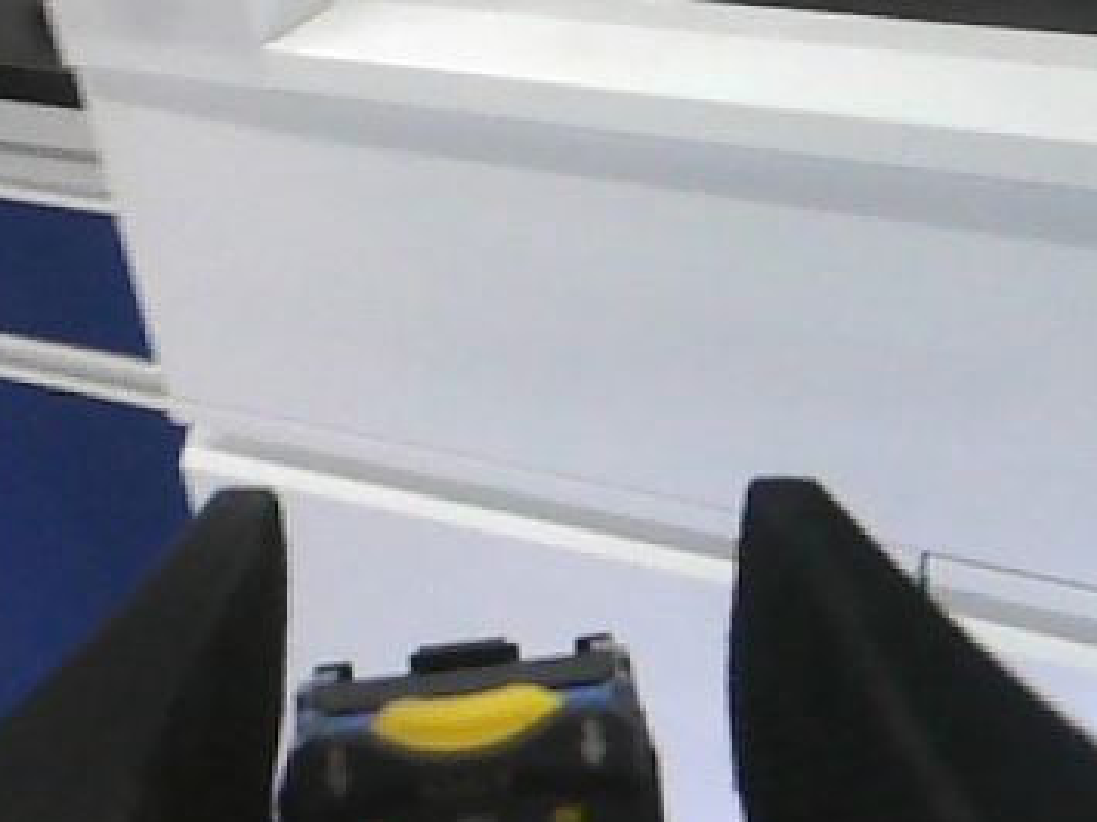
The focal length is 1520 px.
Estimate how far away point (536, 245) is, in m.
0.606
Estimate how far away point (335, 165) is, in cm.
62.1
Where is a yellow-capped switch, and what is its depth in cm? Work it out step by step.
Location: (455, 721)
Endpoints: (375, 733), (556, 708)
Size in pixels = sqrt((556 - 375)**2 + (733 - 708)**2) = 183 px
Physical size ~ 1.4 cm
Distance from the camera = focal length * physical size / size in pixels = 1520 * 1.4 / 183 = 11.6 cm
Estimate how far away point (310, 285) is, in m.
0.667
